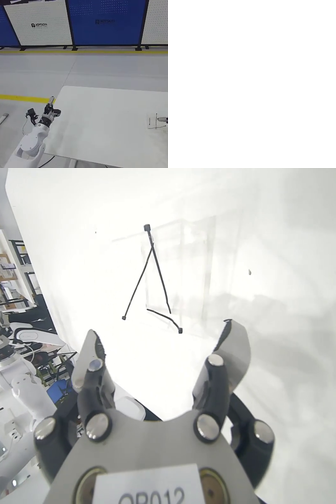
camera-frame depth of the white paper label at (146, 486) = 4.5 centimeters
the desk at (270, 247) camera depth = 10.9 centimeters
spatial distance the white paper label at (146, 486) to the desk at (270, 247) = 15.3 centimeters
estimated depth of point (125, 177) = 15.1 centimeters
